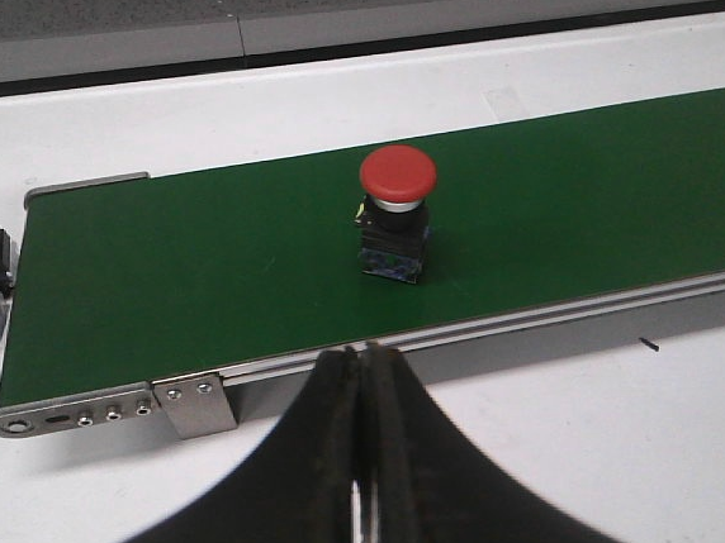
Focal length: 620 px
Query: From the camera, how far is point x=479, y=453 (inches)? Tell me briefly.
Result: Somewhere near 3.2 inches.
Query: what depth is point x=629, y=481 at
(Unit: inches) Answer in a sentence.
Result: The depth is 14.0 inches.
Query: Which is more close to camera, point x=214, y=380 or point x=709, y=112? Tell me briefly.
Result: Point x=214, y=380, it seems.
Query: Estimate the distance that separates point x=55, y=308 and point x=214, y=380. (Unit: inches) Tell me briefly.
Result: Around 4.0 inches, point to point.
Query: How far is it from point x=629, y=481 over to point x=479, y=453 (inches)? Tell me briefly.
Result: Roughly 12.6 inches.
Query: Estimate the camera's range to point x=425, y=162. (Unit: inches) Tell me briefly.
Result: Approximately 12.0 inches.
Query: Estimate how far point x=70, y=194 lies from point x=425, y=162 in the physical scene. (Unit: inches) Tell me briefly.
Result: roughly 9.3 inches
